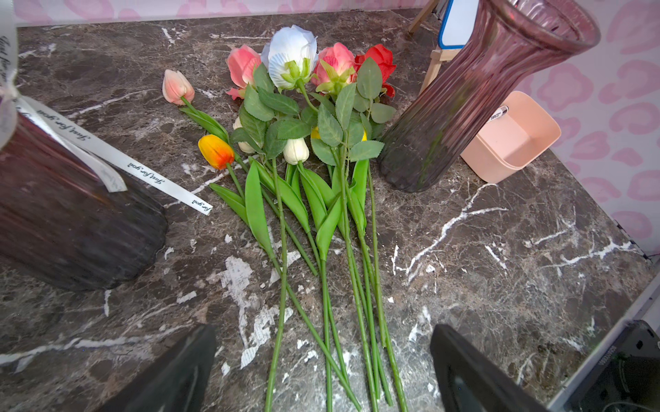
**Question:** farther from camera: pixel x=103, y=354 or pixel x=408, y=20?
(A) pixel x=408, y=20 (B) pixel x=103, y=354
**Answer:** (A)

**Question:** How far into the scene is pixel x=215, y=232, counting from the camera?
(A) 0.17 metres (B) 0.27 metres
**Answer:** (B)

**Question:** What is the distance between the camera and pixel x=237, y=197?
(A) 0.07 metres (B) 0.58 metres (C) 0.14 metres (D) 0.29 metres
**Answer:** (D)

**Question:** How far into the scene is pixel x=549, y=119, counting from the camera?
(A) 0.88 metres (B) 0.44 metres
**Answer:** (B)

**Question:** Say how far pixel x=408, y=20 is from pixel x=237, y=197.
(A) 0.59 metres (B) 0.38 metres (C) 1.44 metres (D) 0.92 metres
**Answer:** (A)

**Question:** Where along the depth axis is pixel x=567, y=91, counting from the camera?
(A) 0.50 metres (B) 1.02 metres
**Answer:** (A)

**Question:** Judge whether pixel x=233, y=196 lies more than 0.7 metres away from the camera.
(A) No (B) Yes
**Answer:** (A)

